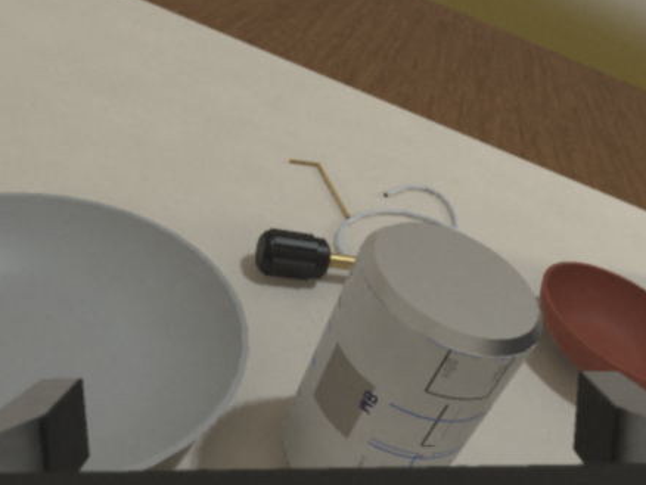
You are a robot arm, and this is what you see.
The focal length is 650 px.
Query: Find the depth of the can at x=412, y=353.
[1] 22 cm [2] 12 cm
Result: 1
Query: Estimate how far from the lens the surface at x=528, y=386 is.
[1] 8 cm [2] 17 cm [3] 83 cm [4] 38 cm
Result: 4
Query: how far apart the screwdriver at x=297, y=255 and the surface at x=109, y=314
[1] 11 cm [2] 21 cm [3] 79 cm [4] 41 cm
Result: 1
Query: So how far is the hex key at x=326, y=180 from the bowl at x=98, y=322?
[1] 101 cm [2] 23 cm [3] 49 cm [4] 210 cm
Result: 2
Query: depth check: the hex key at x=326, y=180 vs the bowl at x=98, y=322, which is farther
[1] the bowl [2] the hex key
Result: 2
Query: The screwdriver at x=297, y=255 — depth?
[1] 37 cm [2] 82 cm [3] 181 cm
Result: 1
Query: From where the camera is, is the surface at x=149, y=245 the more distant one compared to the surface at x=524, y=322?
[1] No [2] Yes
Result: 2
